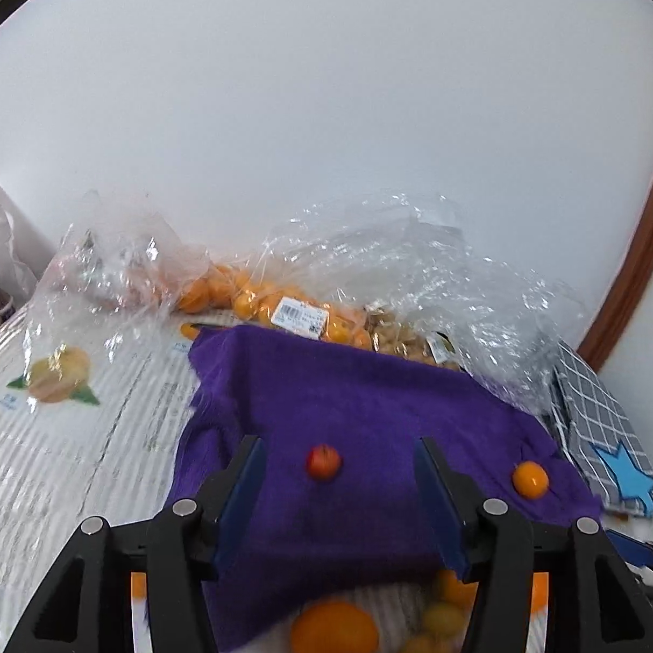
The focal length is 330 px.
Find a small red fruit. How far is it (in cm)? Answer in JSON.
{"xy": [325, 461], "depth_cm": 20.7}
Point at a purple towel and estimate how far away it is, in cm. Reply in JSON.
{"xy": [310, 537], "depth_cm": 17.3}
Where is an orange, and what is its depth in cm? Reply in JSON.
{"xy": [334, 636], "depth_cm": 10.5}
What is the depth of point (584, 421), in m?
0.387
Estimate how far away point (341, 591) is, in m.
0.147
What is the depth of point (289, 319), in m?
0.369
